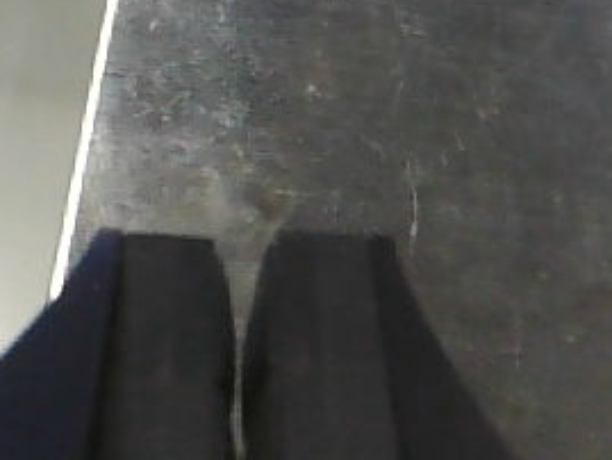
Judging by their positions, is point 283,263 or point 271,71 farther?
point 271,71

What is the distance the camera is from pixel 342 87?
24.4 cm

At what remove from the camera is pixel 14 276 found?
104.9 centimetres

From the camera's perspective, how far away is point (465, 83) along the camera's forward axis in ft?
0.815

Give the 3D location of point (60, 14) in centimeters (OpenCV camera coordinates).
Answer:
(-26.0, -22.5, 116.2)

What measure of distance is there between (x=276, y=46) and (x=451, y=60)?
1.52 inches

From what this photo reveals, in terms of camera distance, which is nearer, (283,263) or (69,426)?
(69,426)

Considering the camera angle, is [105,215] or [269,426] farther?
[105,215]

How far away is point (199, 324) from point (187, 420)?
1.2 cm

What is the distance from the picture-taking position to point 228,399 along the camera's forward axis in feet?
0.324

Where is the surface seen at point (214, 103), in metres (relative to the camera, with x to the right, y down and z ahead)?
(-0.019, -0.027, 0.239)

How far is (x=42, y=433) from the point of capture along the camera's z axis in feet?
0.276

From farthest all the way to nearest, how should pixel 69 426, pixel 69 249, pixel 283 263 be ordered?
pixel 69 249, pixel 283 263, pixel 69 426

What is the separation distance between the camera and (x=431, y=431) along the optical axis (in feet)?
0.302

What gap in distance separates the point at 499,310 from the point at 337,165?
4.3 cm

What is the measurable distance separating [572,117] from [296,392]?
0.168 m

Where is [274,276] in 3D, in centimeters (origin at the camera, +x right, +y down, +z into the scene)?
(-0.3, 0.4, 11.0)

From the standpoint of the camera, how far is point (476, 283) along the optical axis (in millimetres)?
232

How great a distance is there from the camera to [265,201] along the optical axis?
0.764 feet

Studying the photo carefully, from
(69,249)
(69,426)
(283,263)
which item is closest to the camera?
(69,426)

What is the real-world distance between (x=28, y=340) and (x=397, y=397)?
31mm

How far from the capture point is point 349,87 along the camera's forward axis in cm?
24.4

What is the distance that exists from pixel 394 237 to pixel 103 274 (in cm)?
13.5
